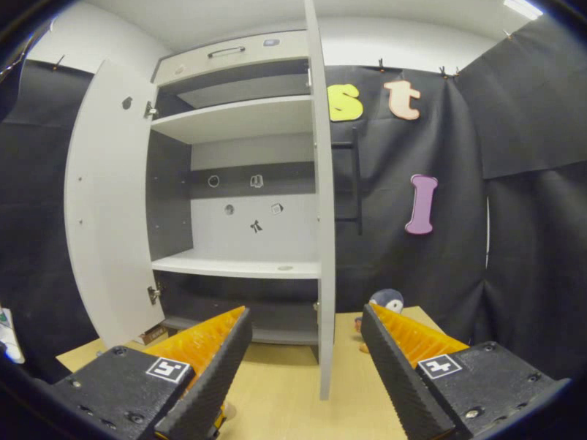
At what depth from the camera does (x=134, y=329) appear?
45.2cm

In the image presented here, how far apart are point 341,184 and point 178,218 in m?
0.69

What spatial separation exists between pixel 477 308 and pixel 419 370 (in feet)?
4.54

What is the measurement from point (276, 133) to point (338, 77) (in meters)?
0.65

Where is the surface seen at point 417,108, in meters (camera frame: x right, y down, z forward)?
(0.612, -0.629, 0.927)

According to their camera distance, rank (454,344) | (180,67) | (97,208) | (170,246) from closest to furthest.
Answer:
(454,344) → (97,208) → (180,67) → (170,246)

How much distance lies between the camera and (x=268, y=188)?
0.78 m

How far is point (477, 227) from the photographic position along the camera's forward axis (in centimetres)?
90.1

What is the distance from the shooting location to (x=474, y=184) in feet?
2.90

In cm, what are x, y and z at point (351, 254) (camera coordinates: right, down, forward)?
(26.7, 18.1, 104.0)

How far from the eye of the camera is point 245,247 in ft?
2.66

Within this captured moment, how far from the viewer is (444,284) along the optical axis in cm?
96.9

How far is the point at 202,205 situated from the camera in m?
0.82

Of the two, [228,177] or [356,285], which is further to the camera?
[356,285]

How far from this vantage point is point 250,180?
31.14 inches

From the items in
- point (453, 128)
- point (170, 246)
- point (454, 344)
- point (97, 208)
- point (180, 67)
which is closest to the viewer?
point (454, 344)

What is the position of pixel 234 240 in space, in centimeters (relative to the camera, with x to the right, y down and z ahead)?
(-21.0, 8.1, 81.4)

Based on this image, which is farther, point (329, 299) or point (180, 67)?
point (180, 67)

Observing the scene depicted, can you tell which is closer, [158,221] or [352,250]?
[158,221]

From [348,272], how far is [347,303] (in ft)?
0.63

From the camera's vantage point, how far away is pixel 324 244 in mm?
243

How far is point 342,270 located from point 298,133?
2.326 ft

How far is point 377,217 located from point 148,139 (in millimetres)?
951
